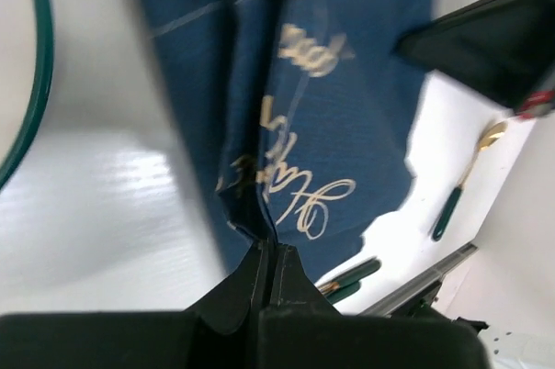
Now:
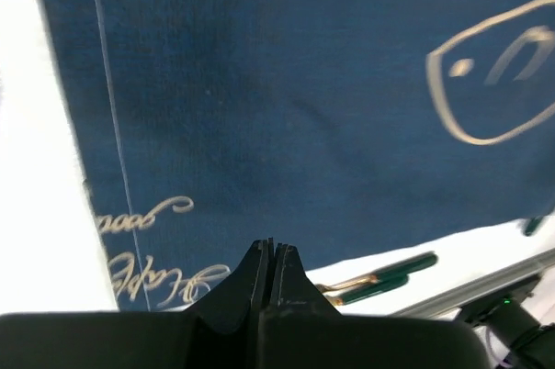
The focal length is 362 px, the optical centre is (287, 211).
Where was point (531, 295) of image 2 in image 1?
[436, 299]
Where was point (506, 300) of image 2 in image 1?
[421, 305]
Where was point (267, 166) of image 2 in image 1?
hidden
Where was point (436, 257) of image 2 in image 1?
[379, 262]
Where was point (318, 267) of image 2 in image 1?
hidden
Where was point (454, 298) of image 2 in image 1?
[386, 306]
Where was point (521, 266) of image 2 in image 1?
[429, 273]
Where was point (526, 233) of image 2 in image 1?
[434, 239]
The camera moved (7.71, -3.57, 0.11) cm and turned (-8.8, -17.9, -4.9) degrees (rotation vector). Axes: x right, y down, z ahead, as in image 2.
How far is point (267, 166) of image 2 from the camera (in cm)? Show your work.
Same point in image 1: hidden, so can't triangulate
Depth ≈ 20.8 cm
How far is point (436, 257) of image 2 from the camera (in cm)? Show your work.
Same point in image 1: (379, 262)
Lens distortion: small
Corrected for the turn = (379, 262) rotated by (8.8, 17.9, 4.9) degrees = (509, 223)
Parallax in x = 509 − 436 = 73 px
Pixels from centre = 509 − 287 = 222 px
Depth = (focal length × move right − pixels from centre × move ahead) / parallax = (362 × 7.71 − 222 × 0.11) / 73 = (2791.02 − 24.42) / 73 = 2766.6 / 73 = 37.9 cm
